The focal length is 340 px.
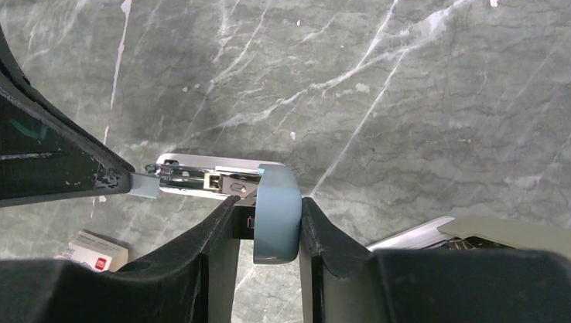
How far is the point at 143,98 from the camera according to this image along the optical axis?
26.8 cm

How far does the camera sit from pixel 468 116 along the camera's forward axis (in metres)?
0.193

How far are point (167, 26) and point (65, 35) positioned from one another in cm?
11.0

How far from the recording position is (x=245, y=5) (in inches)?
9.33

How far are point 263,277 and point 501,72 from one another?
197 mm

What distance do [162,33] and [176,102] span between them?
0.055 m

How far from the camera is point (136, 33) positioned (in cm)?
26.9

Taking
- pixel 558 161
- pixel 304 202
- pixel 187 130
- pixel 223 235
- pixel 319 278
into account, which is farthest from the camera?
pixel 187 130

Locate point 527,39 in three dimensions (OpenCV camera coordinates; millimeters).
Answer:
(133, -67, 183)

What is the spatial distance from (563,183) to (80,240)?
341 millimetres

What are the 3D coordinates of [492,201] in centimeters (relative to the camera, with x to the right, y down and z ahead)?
(11.8, 2.3, 19.1)

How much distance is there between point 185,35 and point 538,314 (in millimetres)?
268

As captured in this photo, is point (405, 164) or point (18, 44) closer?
point (405, 164)

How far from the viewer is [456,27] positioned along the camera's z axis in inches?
7.65

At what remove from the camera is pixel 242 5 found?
23.8cm

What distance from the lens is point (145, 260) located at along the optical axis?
78 millimetres

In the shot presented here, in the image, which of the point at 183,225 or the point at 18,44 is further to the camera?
the point at 18,44

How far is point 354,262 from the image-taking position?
0.075 m

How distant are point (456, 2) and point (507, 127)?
0.254ft

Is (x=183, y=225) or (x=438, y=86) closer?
(x=438, y=86)

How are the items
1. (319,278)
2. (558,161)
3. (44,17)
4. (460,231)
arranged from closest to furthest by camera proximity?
(319,278)
(460,231)
(558,161)
(44,17)

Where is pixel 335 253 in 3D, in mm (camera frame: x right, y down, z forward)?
(12, 22, 81)

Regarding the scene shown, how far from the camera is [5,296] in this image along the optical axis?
31 millimetres
